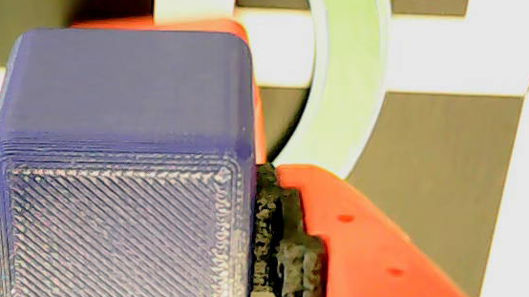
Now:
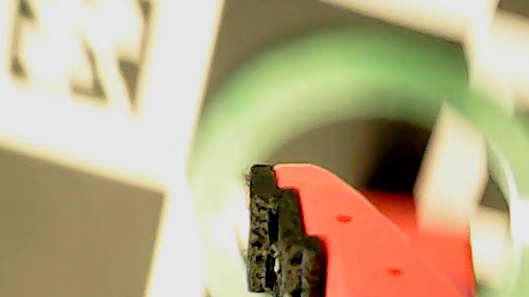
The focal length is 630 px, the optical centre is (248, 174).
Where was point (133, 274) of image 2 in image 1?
out of view
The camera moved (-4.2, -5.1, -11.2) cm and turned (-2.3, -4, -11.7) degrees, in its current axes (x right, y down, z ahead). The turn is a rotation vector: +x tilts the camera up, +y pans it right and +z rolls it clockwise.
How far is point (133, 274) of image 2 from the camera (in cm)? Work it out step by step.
In image 1: out of view, so can't triangulate
Depth: about 22.3 cm
